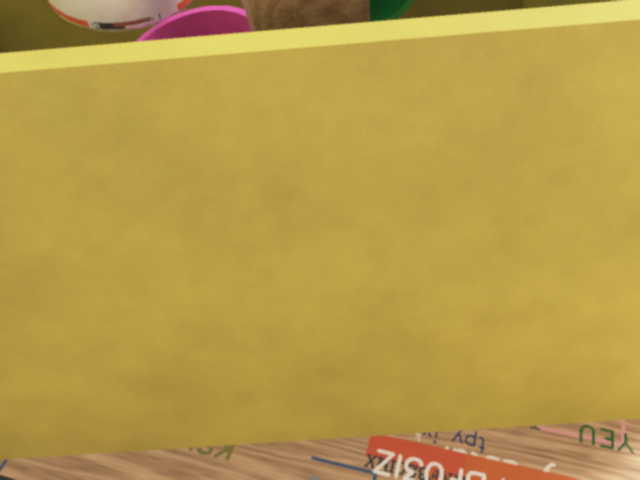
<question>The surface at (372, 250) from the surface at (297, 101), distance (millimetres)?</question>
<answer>about 68 mm</answer>
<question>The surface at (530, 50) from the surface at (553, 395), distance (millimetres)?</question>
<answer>about 189 mm</answer>
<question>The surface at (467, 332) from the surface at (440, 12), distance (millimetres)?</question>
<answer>about 293 mm</answer>
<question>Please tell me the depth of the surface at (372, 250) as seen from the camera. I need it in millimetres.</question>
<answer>about 235 mm</answer>
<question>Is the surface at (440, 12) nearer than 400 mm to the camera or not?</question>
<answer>no</answer>
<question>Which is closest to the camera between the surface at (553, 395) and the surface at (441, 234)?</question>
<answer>the surface at (441, 234)</answer>
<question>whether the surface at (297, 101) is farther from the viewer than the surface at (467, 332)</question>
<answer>no</answer>
